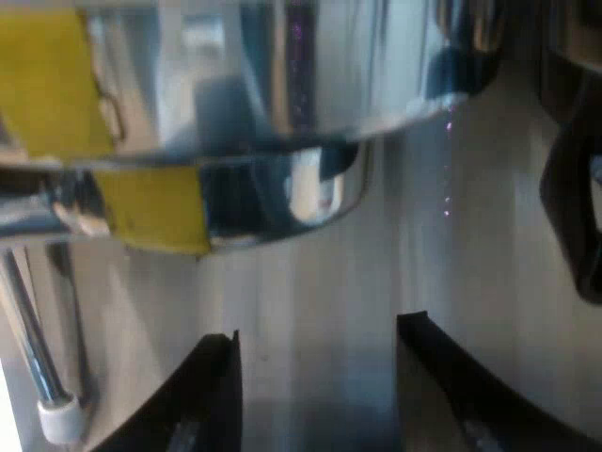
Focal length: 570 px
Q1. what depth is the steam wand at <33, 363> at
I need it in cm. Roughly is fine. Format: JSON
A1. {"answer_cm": 19}

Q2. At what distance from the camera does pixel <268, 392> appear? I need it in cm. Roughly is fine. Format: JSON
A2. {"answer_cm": 20}

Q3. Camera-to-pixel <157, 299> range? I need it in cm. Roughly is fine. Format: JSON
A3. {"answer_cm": 19}

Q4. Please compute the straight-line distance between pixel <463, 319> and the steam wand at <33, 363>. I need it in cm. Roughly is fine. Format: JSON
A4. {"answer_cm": 14}

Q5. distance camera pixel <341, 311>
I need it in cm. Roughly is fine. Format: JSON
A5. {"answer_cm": 18}

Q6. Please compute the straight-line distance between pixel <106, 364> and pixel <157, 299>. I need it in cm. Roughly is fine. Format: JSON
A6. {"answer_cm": 3}

